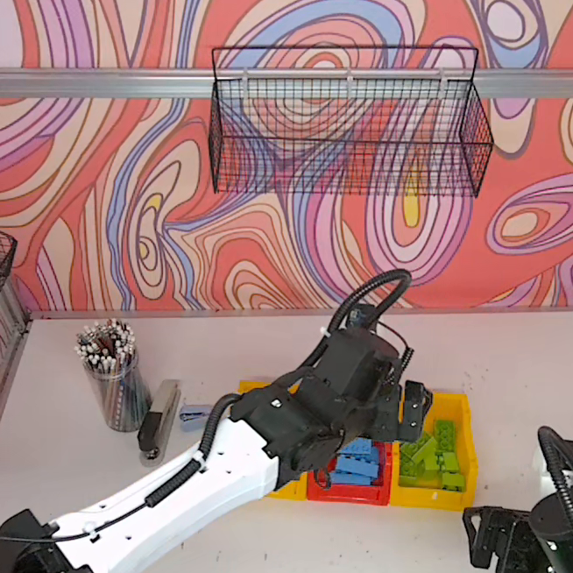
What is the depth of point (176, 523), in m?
0.493
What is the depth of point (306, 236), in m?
1.166
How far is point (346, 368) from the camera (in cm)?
58.3
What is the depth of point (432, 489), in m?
0.968
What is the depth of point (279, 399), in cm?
57.5
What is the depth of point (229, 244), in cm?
117.0
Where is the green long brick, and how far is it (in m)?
(445, 432), 1.041 m
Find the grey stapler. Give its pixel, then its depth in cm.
(152, 431), 100.4 cm
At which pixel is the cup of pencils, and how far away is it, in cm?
(107, 351), 94.0 cm
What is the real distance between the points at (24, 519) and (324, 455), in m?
0.255
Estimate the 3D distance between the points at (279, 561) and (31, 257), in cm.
72.4
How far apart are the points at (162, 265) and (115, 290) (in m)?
0.119
